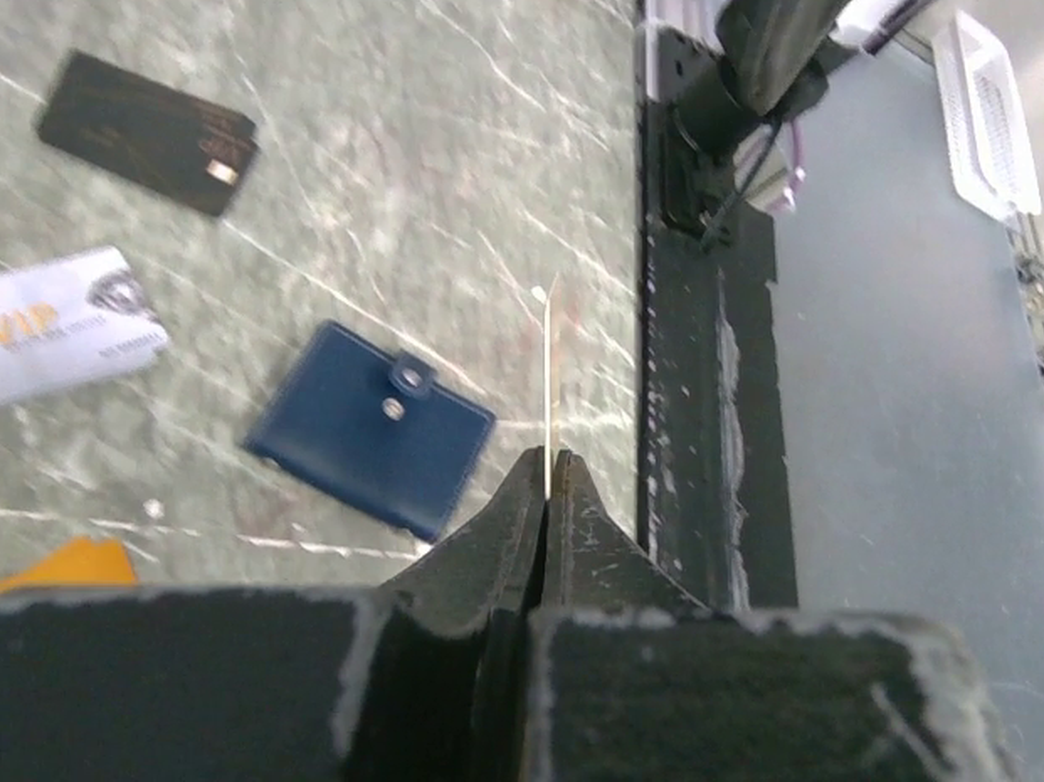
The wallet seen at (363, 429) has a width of 0.104 metres.
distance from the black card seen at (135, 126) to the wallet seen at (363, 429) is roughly 0.195 metres
